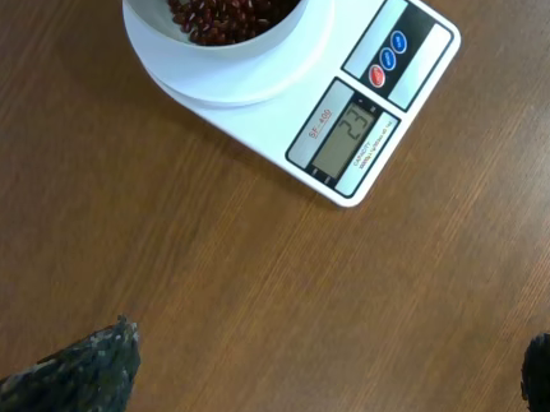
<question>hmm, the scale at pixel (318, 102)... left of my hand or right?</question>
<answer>Left.</answer>
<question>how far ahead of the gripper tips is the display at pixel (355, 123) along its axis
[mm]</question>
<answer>That'd be 216 mm.</answer>
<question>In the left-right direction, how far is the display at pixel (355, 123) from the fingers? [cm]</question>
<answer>Should be 1.3 cm to the right.</answer>
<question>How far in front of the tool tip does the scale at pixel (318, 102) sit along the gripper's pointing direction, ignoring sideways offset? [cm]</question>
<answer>Close to 22.0 cm.</answer>
